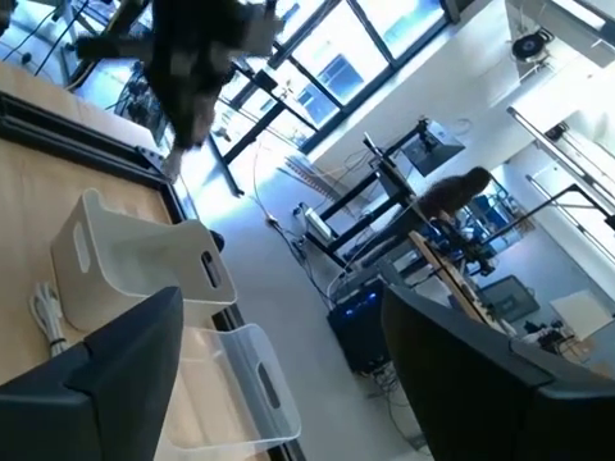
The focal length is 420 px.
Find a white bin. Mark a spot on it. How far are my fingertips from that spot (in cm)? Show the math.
Where the fingertips would meet: pixel (290, 301), depth ≈ 10.9 cm
White bin: pixel (123, 256), depth ≈ 54.0 cm
Forward = object depth − fingertip depth = 54.0 − 10.9 = 43.1 cm
Right of the fingertips ≈ -17.5 cm
Down from the fingertips ≈ 1.6 cm
Distance = √(forward² + right² + down²) = √(43.1² + (-17.5)² + 1.6²) = 46.5 cm
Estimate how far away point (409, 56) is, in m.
4.60
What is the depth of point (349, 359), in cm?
287.2
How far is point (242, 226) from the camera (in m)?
3.03
